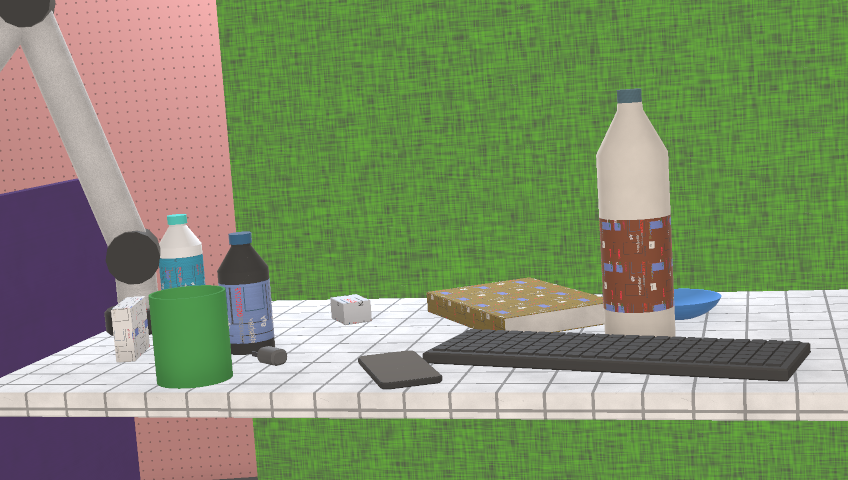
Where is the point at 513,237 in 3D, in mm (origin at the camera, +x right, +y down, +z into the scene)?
(159, -4, 2283)

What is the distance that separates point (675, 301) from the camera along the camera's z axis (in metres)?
1.78

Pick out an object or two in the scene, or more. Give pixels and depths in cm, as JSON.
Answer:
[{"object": "mug", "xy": [190, 336], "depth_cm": 150.6}]

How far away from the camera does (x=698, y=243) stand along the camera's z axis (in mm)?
2204

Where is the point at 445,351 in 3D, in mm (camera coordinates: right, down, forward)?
(26, 135, 1553)

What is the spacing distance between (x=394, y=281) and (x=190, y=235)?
0.49 m

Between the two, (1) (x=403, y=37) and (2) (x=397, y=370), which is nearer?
(2) (x=397, y=370)

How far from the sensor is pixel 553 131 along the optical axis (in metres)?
2.24

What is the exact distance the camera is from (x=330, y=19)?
2307mm

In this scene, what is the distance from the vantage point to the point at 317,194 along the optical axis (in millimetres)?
2363

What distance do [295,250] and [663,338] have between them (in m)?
1.01

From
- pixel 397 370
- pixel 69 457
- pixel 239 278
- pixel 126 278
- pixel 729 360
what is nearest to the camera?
pixel 729 360

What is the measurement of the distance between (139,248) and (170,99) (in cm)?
230.9

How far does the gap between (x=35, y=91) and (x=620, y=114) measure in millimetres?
2898

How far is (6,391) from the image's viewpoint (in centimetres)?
156.0

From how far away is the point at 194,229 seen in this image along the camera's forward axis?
4121 millimetres

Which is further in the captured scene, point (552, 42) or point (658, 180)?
point (552, 42)

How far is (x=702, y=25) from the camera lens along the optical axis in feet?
7.05
